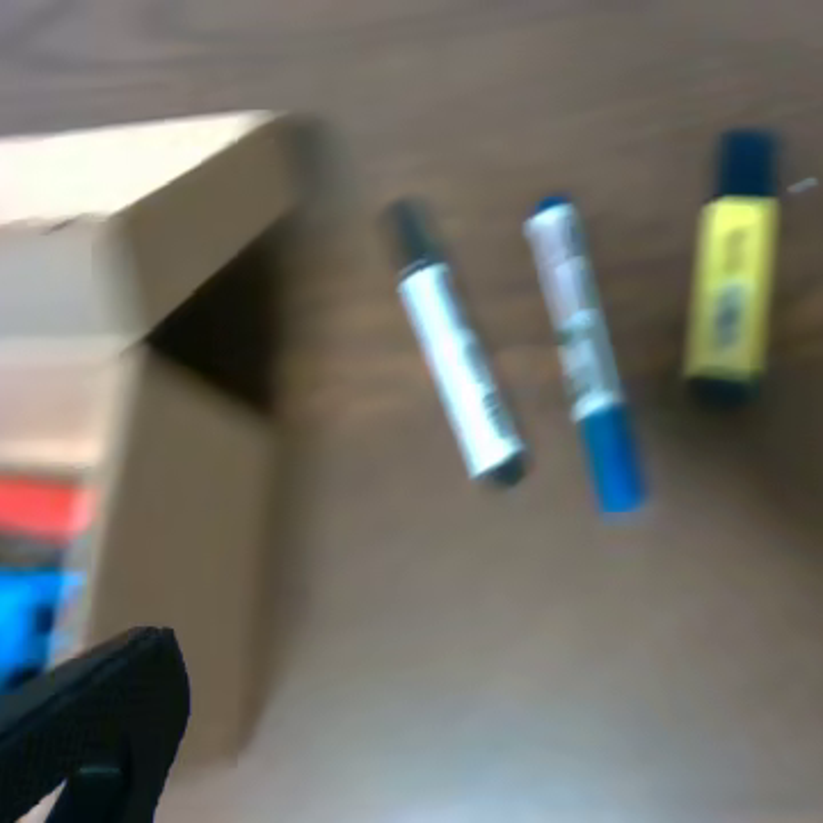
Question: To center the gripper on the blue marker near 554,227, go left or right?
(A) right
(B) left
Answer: A

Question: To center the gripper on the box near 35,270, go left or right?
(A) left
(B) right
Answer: A

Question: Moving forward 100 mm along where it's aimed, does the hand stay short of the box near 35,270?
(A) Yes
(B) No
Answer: A

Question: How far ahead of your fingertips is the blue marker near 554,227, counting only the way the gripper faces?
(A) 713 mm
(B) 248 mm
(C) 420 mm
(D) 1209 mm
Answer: B

